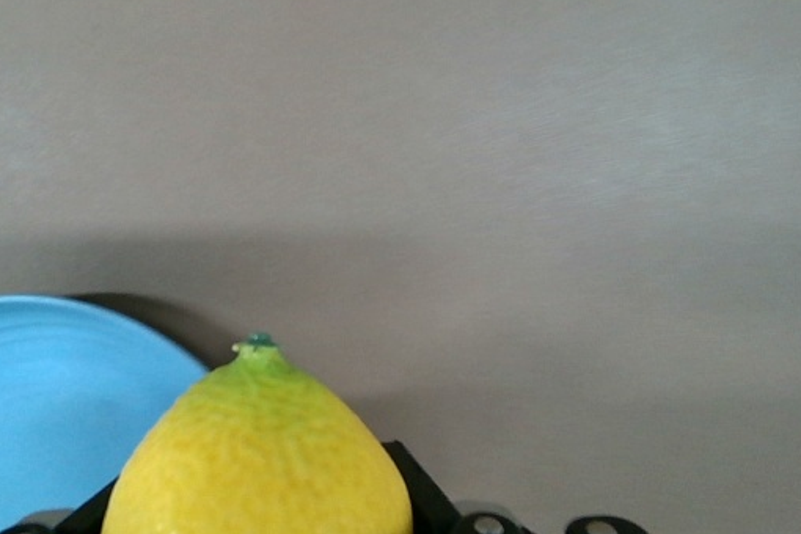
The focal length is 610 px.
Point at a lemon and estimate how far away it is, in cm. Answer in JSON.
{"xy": [261, 500], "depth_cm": 10.1}
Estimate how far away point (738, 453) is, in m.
0.215
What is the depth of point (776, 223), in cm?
20.9
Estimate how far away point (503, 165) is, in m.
0.219
